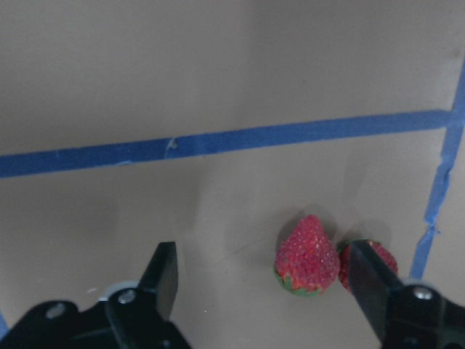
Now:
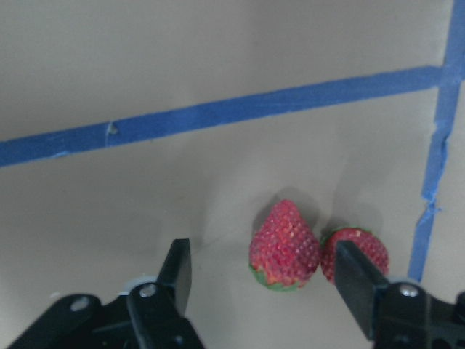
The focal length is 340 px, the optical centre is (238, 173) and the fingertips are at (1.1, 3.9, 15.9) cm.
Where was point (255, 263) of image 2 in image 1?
[281, 269]
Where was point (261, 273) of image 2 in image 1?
[288, 278]
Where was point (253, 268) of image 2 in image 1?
[278, 274]
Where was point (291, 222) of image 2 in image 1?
[317, 235]
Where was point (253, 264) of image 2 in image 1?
[280, 271]
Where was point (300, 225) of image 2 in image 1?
[323, 238]
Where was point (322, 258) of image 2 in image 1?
[341, 268]
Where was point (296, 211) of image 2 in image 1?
[320, 226]
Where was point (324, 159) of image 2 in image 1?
[346, 182]
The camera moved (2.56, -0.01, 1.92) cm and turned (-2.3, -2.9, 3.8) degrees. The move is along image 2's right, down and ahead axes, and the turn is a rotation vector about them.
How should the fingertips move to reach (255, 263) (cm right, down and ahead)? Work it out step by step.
Same point in image 1: (281, 269)
Lens distortion: small
With the camera's turn undone = (281, 269) rotated by (2.3, 2.9, -3.8) degrees = (304, 252)
Disparity in x = 304 - 255 = 49 px
Pixels from centre = 304 - 238 = 66 px
Depth = (focal length · move right - pixels from centre · move ahead) / disparity = (340 · 2.56 - 66 · 1.92) / 49 = (870.4 - 126.72) / 49 = 743.68 / 49 = 15.2 cm
Right of the camera = (x - centre x) · depth / focal length = (255 - 238) · 15.2 / 340 = 0.8 cm
Down from the camera = (y - centre y) · depth / focal length = (263 - 173) · 15.2 / 340 = 4.0 cm
From the fingertips = (right, down, depth) - fingertips = (0.8, 4.0, 15.2) - (1.1, 3.9, 15.9) = (-0.3, 0.1, -0.7) cm
Would the fingertips close on that exact spot? yes
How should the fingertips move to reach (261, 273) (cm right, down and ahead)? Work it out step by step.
Same point in image 1: (288, 278)
Lens distortion: small
With the camera's turn undone = (288, 278) rotated by (2.3, 2.9, -3.8) degrees = (311, 260)
Disparity in x = 311 - 261 = 50 px
Pixels from centre = 311 - 238 = 73 px
Depth = (focal length · move right - pixels from centre · move ahead) / disparity = (340 · 2.56 - 73 · 1.92) / 50 = (870.4 - 140.16) / 50 = 730.24 / 50 = 14.6 cm
Right of the camera = (x - centre x) · depth / focal length = (261 - 238) · 14.6 / 340 = 1.0 cm
Down from the camera = (y - centre y) · depth / focal length = (273 - 173) · 14.6 / 340 = 4.3 cm
From the fingertips = (right, down, depth) - fingertips = (1.0, 4.3, 14.6) - (1.1, 3.9, 15.9) = (-0.1, 0.4, -1.3) cm
Would the fingertips close on that exact spot? yes
